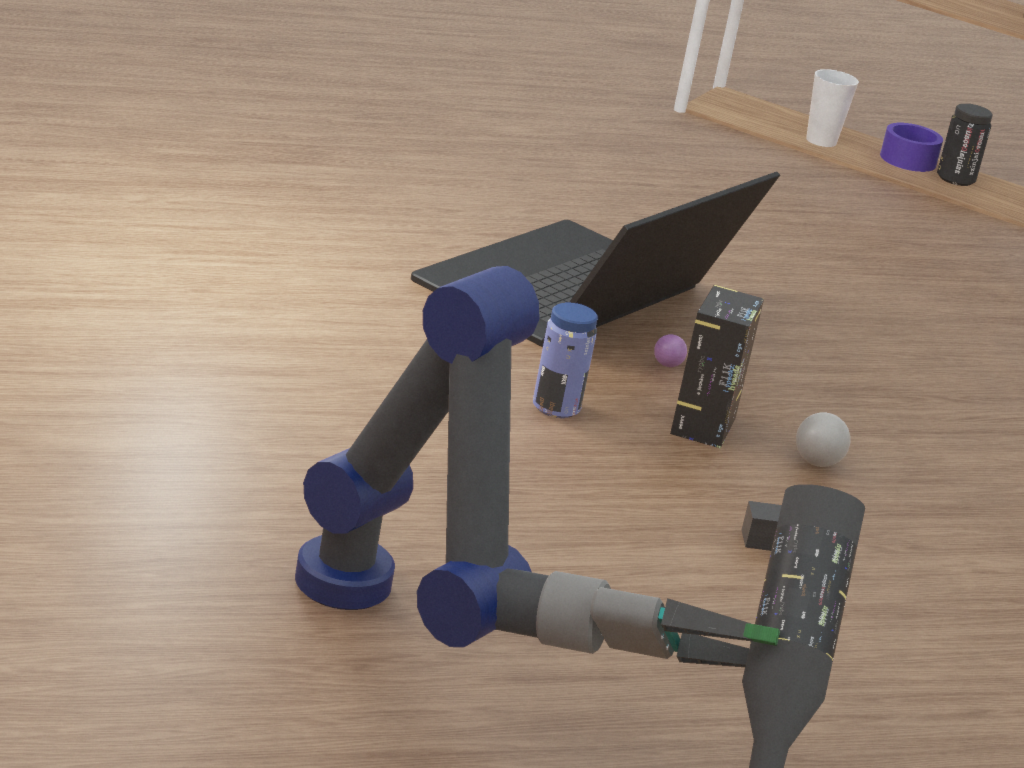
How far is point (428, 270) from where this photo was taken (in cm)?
317.7

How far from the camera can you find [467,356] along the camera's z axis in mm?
2211

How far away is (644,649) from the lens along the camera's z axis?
2.187 metres

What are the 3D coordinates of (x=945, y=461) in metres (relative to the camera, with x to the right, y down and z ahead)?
(0.546, 0.098, 2.953)

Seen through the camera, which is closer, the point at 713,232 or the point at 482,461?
the point at 482,461

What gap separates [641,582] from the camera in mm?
2566

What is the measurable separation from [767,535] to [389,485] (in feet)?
1.685

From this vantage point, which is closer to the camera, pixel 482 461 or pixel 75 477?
pixel 482 461

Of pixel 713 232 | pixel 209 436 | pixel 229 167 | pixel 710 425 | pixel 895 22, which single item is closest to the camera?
pixel 209 436

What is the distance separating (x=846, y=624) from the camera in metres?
2.560

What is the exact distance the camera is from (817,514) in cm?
213.7

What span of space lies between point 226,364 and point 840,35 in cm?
201.2

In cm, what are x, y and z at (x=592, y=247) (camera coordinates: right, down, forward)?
(11.5, -19.5, 334.3)

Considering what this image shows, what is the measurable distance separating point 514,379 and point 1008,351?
2.535 feet

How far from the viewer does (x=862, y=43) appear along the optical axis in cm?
447.4

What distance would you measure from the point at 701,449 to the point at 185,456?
642 millimetres

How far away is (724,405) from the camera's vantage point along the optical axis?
112.43 inches
